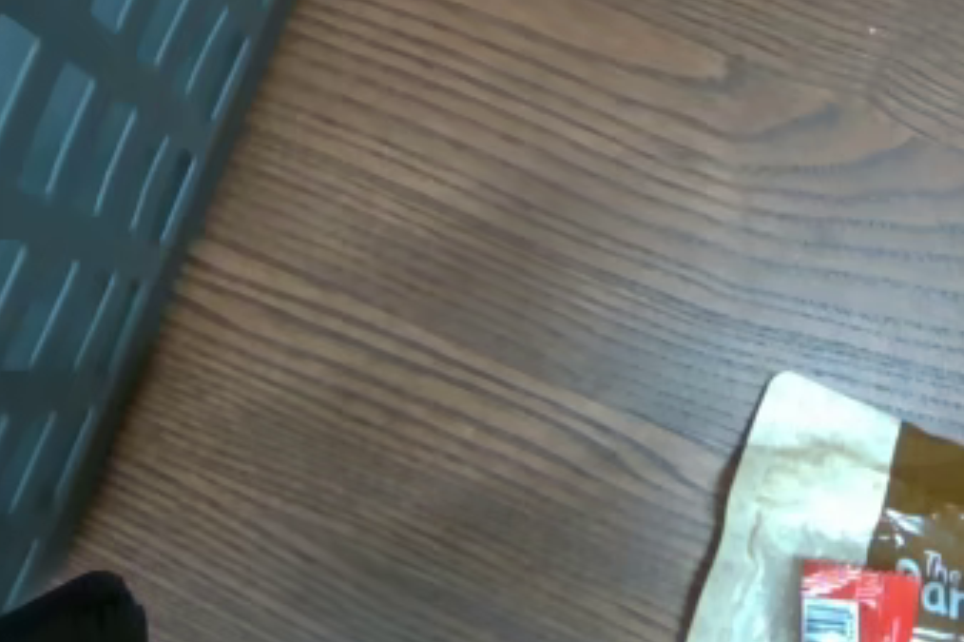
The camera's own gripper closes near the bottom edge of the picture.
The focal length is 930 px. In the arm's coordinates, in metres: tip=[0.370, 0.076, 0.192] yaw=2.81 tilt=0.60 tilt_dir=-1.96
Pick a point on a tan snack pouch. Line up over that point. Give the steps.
Tan snack pouch: pixel (959, 597)
Where the gripper would land: (589, 497)
Gap right in the image ≈ 0.107 m
Gap up in the image ≈ -0.026 m
Image right, in the arm's axes = (cos(yaw), sin(yaw)) = (cos(2.81), sin(2.81)) = (-0.946, 0.326)
Image up, in the arm's axes = (-sin(yaw), cos(yaw)) = (-0.326, -0.946)
Move = gap right × image right + gap up × image up = 0.107 × (-0.946, 0.326) + (-0.026) × (-0.326, -0.946) = (-0.093, 0.059) m
Goal = tip + move = (0.370, 0.076) + (-0.093, 0.059) = (0.277, 0.135) m
Distance to move = √((-0.093)² + 0.059²) = 0.110 m
Lined up before the move (within 0.02 m)? 0.110 ≥ 0.02, so no
